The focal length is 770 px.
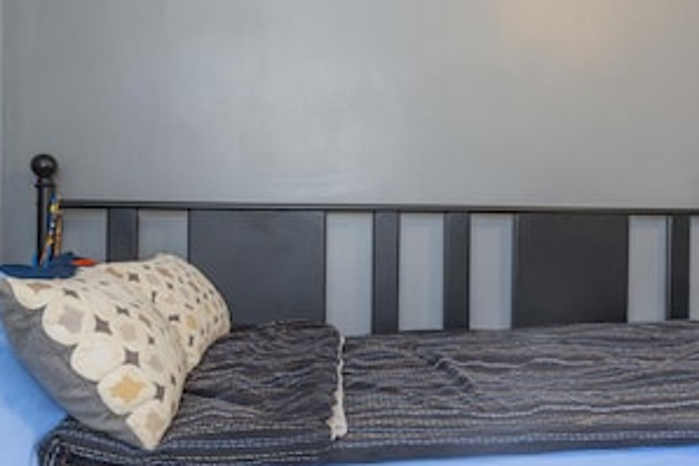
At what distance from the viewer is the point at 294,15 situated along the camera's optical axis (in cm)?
188

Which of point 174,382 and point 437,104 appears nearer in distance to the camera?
point 174,382

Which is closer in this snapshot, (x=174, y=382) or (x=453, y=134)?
(x=174, y=382)

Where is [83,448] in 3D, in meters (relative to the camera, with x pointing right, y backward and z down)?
(-0.28, -0.88, 0.23)

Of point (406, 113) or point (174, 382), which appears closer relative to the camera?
point (174, 382)

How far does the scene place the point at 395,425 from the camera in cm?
98

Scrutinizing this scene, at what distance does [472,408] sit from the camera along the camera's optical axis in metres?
1.05

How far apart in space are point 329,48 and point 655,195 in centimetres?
93

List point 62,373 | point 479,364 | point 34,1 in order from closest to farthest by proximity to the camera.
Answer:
point 62,373, point 479,364, point 34,1

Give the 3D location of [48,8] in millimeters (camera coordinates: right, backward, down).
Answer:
(-681, -1849, -518)

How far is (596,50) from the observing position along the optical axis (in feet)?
6.34

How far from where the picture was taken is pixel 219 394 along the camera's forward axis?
1111 mm

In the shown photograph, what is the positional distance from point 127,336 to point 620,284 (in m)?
1.37

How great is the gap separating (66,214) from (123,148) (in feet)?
0.65

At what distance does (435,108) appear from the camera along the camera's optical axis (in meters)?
1.91

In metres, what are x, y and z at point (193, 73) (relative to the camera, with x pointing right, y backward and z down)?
(-0.36, -1.87, -0.38)

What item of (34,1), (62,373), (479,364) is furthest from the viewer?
(34,1)

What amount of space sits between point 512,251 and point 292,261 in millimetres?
552

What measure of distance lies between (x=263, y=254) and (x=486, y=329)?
587mm

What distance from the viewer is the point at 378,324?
73.9 inches

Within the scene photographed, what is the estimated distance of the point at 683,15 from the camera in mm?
1948

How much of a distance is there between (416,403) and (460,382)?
151 millimetres

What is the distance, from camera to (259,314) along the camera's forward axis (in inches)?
73.5
